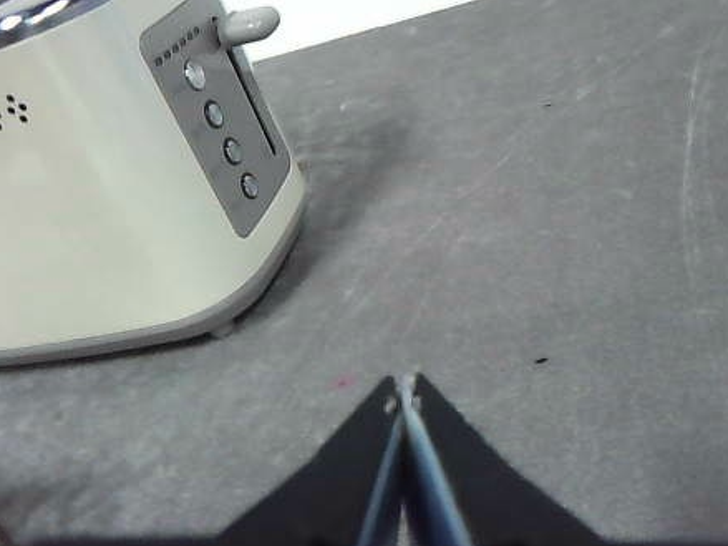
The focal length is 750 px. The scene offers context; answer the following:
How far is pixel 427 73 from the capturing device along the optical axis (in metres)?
0.616

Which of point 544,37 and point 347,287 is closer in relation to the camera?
point 347,287

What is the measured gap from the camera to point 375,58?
2.260 ft

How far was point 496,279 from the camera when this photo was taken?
1.180 feet

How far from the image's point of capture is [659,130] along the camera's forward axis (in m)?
0.416

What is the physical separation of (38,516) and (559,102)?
0.380 m

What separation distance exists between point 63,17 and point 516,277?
226 mm

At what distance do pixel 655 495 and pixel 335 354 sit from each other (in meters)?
0.163

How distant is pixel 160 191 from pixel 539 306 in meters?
0.181

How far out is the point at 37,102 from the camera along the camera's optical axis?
1.046 ft

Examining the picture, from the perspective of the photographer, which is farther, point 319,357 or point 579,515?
point 319,357

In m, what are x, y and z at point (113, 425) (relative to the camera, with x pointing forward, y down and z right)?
(0.373, 0.074, -0.121)

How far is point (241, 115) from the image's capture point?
0.393m

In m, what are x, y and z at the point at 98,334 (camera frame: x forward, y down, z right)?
(0.398, 0.032, -0.137)

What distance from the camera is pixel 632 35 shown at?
0.534 metres

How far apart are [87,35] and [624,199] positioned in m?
0.261

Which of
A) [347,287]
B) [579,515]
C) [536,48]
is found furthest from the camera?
[536,48]

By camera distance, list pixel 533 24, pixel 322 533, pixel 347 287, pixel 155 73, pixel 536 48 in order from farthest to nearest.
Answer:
pixel 533 24 > pixel 536 48 > pixel 347 287 > pixel 155 73 > pixel 322 533

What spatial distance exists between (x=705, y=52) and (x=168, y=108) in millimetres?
343

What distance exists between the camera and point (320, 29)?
774mm

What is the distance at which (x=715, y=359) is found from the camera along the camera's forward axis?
27.4cm

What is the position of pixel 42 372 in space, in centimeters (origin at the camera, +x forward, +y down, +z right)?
(43.7, 5.6, -18.1)
